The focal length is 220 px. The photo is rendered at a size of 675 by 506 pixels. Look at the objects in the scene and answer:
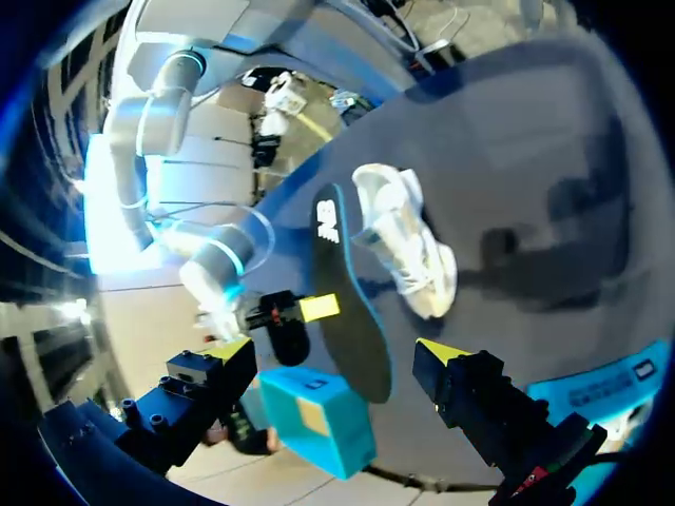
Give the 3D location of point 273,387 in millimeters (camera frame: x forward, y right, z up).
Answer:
(699, -227, -474)

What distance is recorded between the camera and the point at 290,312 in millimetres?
263

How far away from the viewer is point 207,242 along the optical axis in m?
0.413

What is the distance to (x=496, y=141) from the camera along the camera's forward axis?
273mm

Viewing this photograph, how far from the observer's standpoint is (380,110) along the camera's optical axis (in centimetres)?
43.6

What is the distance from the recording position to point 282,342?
295mm

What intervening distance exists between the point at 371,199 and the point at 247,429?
6.245ft

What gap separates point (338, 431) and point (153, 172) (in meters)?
1.805

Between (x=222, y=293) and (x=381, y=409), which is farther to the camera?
(x=381, y=409)

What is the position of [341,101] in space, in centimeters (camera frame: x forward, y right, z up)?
(102.4, 3.1, 87.5)

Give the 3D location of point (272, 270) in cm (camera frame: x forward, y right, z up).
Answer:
(79.8, -23.2, -4.4)

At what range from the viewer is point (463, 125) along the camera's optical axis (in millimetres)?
311

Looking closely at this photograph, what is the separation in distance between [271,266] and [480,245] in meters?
0.682

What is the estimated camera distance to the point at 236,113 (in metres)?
2.408

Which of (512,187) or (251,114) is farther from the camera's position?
(251,114)

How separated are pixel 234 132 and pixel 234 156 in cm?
49.9

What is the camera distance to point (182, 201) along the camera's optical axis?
180.7 cm

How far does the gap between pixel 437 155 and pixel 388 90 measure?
53.5 cm

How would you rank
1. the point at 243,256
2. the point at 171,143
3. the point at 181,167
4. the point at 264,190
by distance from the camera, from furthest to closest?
the point at 264,190 → the point at 181,167 → the point at 243,256 → the point at 171,143

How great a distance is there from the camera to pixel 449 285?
1.076 ft

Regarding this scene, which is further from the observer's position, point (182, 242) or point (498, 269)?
point (182, 242)

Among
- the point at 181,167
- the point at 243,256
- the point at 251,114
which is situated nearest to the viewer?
the point at 243,256

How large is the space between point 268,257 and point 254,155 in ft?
6.373
